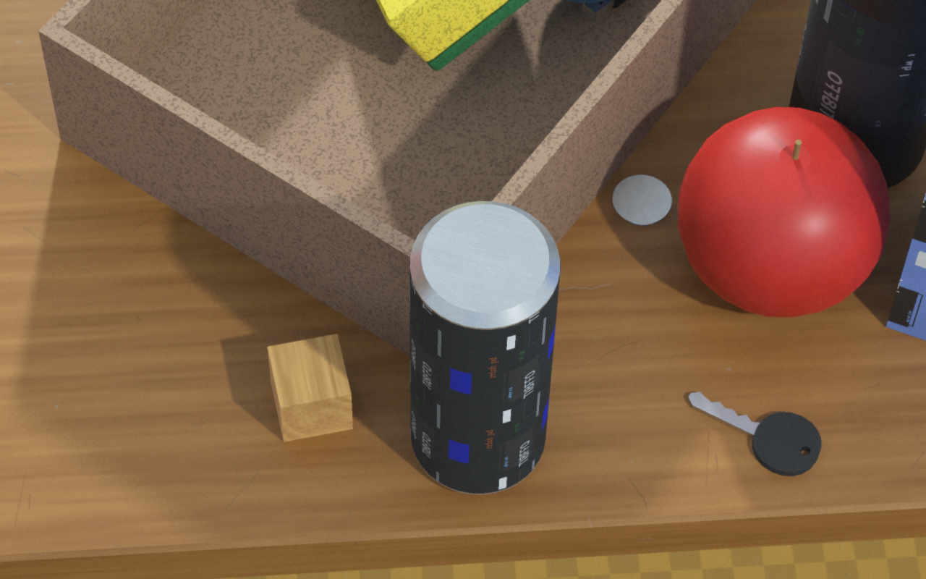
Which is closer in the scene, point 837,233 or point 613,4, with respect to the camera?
point 837,233

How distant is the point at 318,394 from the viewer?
100.4 cm

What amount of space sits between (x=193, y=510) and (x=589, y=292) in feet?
0.610

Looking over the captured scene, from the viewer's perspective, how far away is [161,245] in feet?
3.516

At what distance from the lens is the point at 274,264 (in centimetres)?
106.0

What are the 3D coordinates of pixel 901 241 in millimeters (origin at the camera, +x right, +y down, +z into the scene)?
(182, -20, 1078)

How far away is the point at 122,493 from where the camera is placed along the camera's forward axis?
1011 mm

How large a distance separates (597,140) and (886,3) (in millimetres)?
133

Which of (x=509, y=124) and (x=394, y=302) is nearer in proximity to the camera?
(x=394, y=302)

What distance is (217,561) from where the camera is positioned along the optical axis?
101.1 centimetres

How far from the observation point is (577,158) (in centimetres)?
103.7

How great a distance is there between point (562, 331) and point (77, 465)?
0.661ft

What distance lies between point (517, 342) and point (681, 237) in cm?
14.5

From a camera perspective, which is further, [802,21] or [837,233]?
[802,21]

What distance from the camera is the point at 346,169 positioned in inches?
42.88

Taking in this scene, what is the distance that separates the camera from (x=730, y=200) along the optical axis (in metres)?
1.005

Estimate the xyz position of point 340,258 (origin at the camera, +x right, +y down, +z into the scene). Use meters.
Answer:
(-0.048, -0.012, 1.019)
